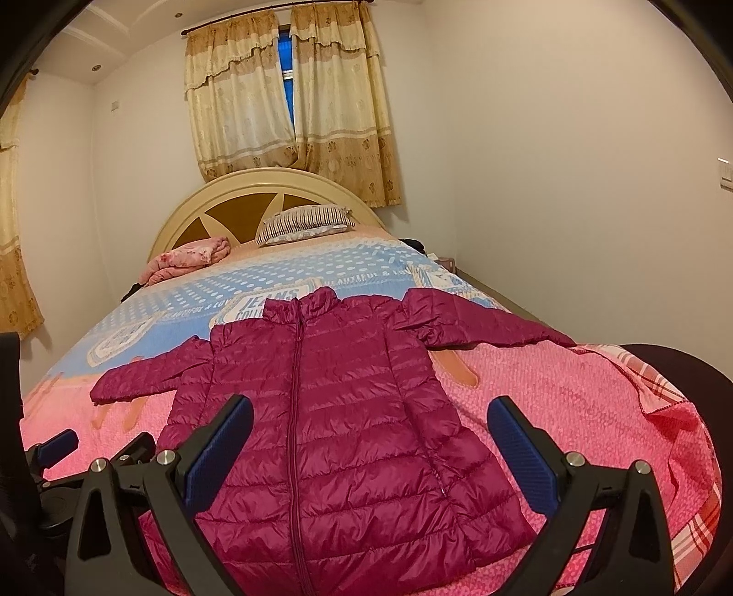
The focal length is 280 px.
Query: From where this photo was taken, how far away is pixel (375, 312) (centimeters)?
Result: 59.6 cm
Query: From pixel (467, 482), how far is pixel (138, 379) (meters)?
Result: 0.652 m
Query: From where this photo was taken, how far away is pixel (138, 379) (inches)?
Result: 17.8 in
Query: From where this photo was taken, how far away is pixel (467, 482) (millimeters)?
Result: 248 mm
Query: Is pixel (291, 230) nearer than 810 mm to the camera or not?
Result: no
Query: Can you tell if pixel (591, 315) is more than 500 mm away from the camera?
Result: yes
